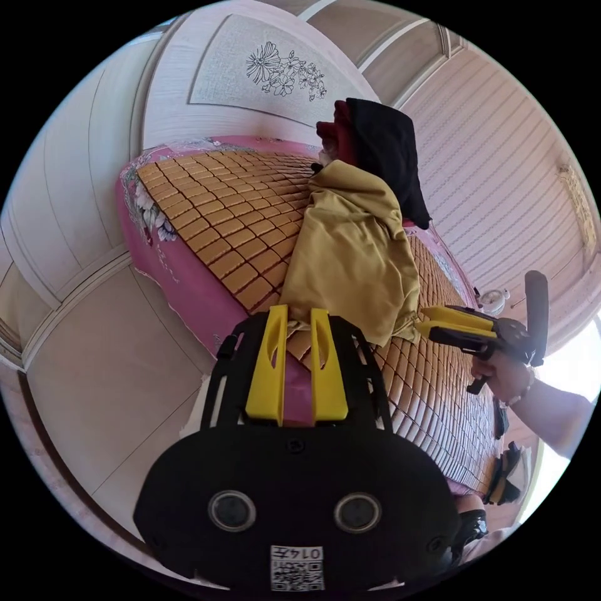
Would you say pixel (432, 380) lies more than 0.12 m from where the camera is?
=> Yes.
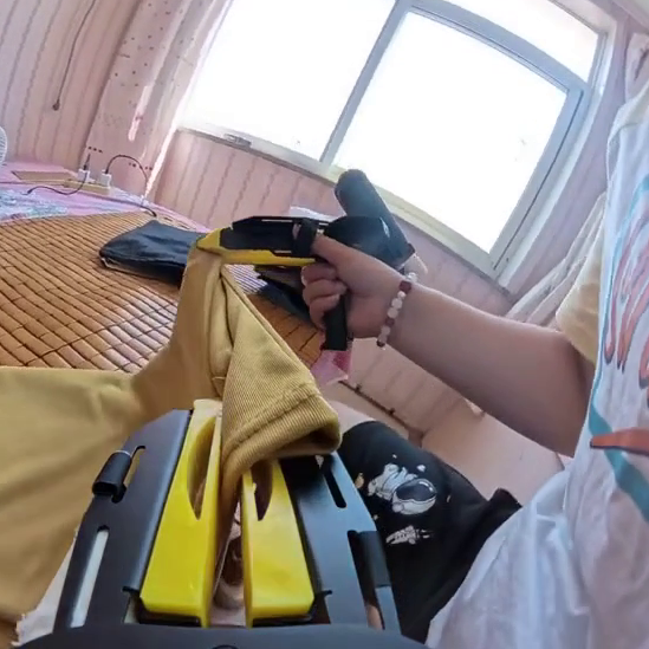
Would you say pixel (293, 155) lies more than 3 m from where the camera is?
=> No.
